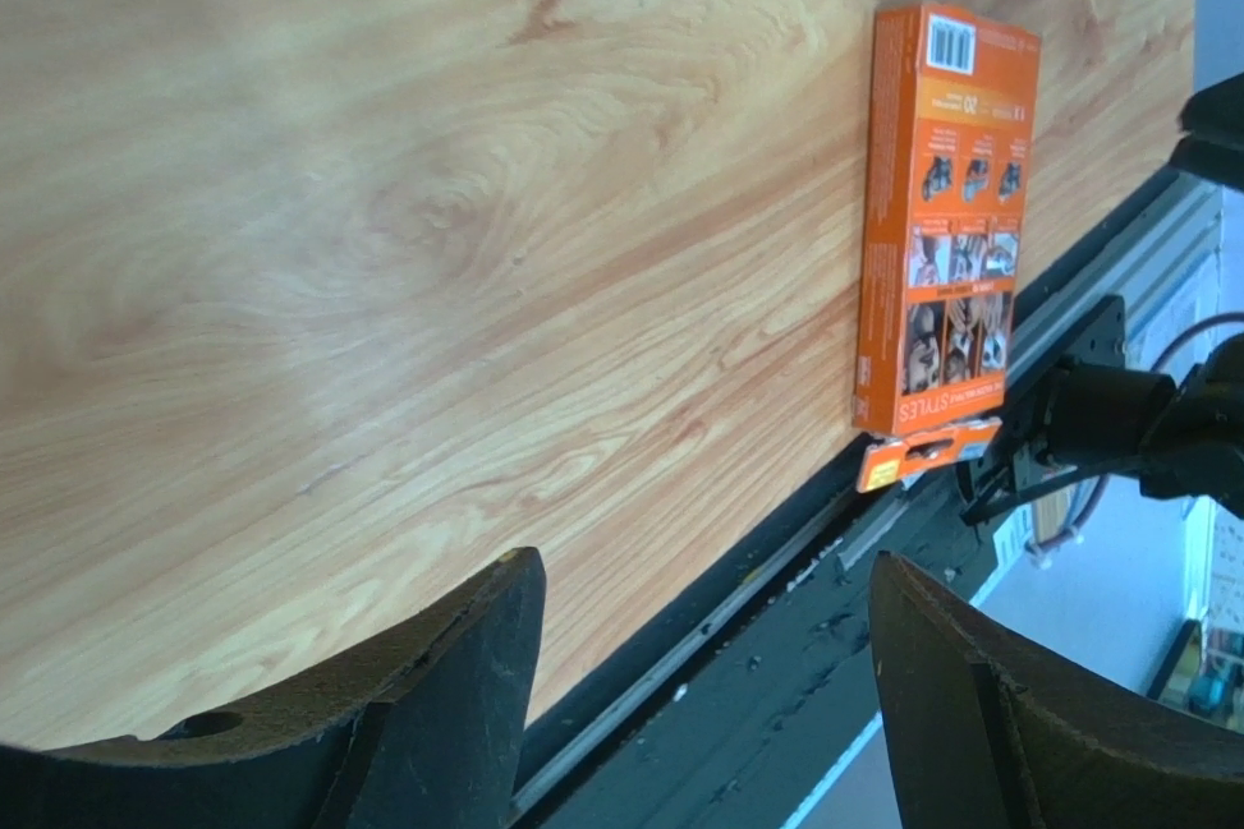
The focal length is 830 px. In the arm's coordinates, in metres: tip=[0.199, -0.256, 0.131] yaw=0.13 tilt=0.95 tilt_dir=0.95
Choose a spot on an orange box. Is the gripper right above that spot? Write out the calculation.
Orange box: at (956, 60)
Going straight down, the gripper lands at: (409, 454)
Error right in the picture ≈ 0.227 m
Error up in the picture ≈ 0.136 m
Picture right, in the arm's axes = (cos(yaw), sin(yaw)) = (cos(0.13), sin(0.13)) = (0.992, 0.130)
Picture up, in the arm's axes = (-sin(yaw), cos(yaw)) = (-0.130, 0.992)
Move = error right · picture right + error up · picture up = 0.227 · (0.992, 0.130) + 0.136 · (-0.130, 0.992) = (0.208, 0.164) m
Goal = tip + move = (0.199, -0.256) + (0.208, 0.164) = (0.407, -0.092) m
Distance to move = √(0.208² + 0.164²) = 0.265 m
Lined up (within 0.02 m)? 0.265 ≥ 0.02, so no
